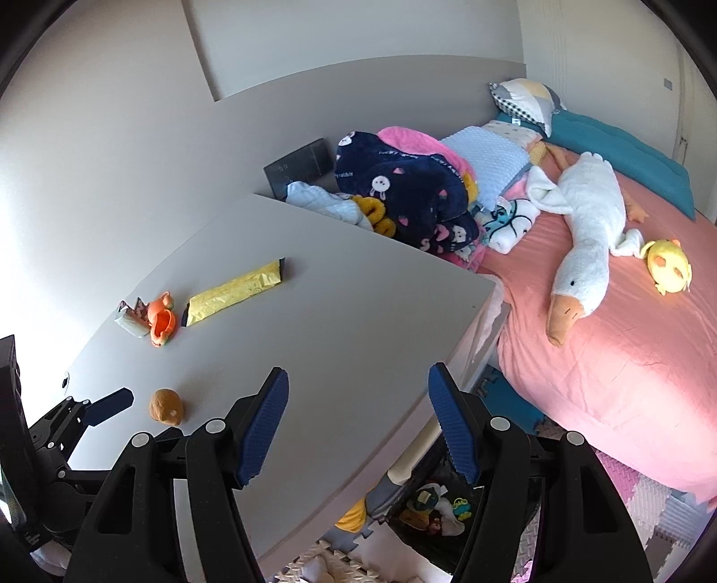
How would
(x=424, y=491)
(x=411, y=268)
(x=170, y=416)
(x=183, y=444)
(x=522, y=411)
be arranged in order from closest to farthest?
(x=183, y=444), (x=170, y=416), (x=411, y=268), (x=424, y=491), (x=522, y=411)

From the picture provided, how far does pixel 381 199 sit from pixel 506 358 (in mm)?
554

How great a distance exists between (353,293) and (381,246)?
0.248 ft

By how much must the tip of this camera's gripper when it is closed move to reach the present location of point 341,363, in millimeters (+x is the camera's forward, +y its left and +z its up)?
(103, 16, -17)

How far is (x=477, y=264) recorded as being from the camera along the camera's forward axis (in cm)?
61.9

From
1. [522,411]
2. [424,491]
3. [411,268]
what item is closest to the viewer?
[411,268]

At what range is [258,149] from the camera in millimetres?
475

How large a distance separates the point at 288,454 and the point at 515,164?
93.7cm

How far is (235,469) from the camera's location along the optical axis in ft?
0.200

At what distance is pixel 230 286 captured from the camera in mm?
299

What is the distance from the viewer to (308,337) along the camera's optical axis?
0.841 feet

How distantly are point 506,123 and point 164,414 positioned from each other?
1688mm

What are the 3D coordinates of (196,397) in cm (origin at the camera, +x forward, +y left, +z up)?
(23.2, 16.4, -9.8)

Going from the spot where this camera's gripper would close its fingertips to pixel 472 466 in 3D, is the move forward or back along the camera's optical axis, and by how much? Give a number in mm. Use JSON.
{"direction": "back", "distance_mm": 64}

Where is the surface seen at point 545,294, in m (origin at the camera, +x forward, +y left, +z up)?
(0.541, -0.440, 0.015)

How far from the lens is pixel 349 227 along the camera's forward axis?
357mm

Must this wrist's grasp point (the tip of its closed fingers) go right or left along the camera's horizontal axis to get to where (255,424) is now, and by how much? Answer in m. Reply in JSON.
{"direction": "left", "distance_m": 0.035}

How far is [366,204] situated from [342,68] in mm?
400

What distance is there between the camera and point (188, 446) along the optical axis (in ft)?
0.199

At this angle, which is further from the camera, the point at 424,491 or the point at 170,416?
the point at 424,491

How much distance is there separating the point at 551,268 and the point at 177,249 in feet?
2.785

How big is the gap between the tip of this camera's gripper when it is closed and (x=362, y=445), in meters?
0.090

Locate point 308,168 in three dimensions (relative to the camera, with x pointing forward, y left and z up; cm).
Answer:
(57.9, 11.7, 30.7)

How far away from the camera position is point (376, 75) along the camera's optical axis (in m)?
0.572

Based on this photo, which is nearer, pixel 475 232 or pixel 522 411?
pixel 475 232

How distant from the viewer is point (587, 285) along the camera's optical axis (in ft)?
1.432
